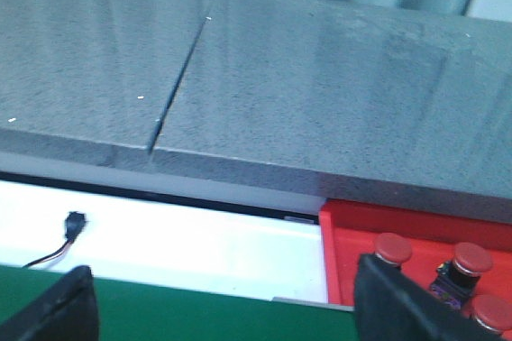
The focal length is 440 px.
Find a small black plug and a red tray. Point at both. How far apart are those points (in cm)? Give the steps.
Small black plug: at (76, 219), depth ≈ 53.3 cm
Red tray: at (351, 224), depth ≈ 56.2 cm
Offset across the image ≈ 33.8 cm
Depth offset = 56.2 − 53.3 = 2.9 cm
Total distance = √(offset across the image² + depth offset²) = √(33.8² + 2.9²) = 33.9 cm
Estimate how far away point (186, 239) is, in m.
0.540
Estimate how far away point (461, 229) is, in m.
0.544
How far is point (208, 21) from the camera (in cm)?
83.4
